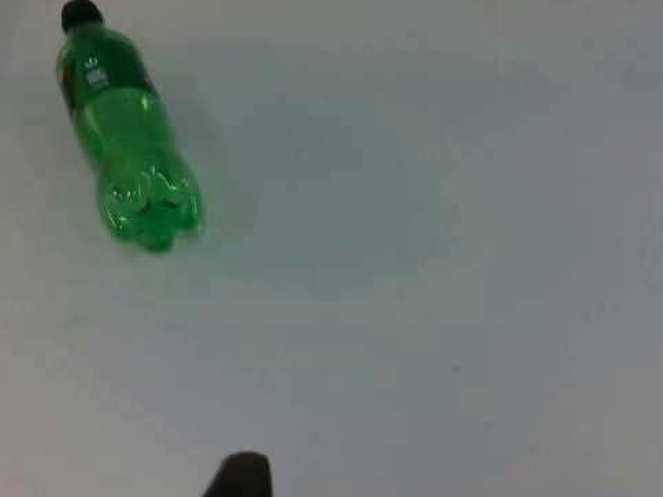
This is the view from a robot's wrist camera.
In this image, which is closer: point 396,481 or point 354,297?
Answer: Point 396,481
Range to point 481,270?
Answer: 0.513 m
I need to know if point 630,322 is closer than 0.2 m to the camera. (yes/no)
Answer: No
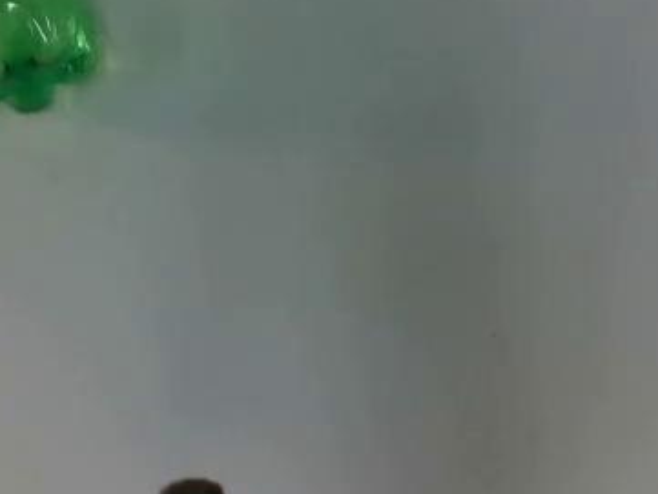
Range to point 649,363?
Answer: 0.416 m
I need to know if point 261,221 is closer than 0.6 m to the camera. (yes/no)
Answer: Yes
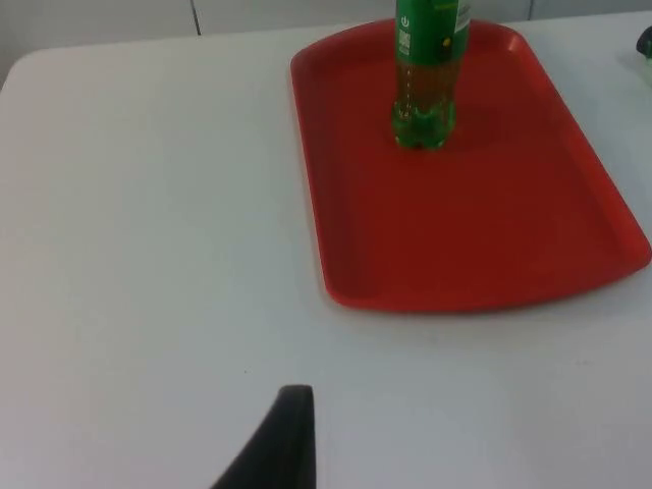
Range to point 615,188?
Answer: 0.533 m
I need to know if point 518,197 is closer than 0.9 m to the camera. (yes/no)
Answer: Yes
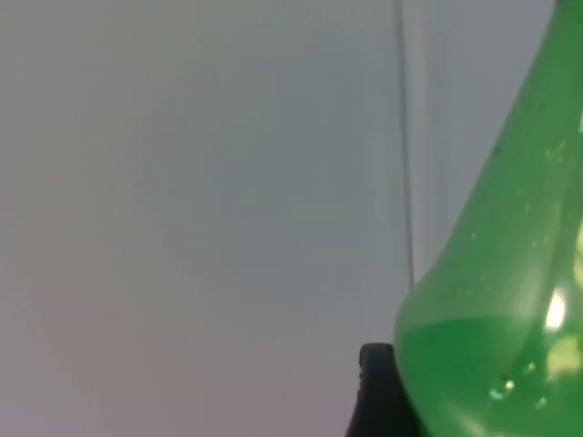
Range to point 352,292?
Answer: 0.416 m
I need to know if point 56,262 is closer than 0.52 m to the camera. (yes/no)
Answer: Yes
